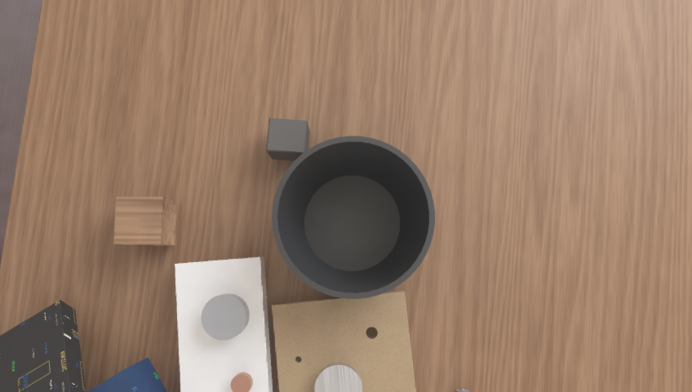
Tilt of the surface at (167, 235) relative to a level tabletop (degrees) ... 90°
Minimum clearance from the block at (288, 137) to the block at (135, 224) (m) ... 0.08 meters
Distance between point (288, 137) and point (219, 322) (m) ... 0.13 meters
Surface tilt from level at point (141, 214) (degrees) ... 0°
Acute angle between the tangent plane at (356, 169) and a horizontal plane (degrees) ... 70°
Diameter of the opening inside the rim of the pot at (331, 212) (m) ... 0.09 meters
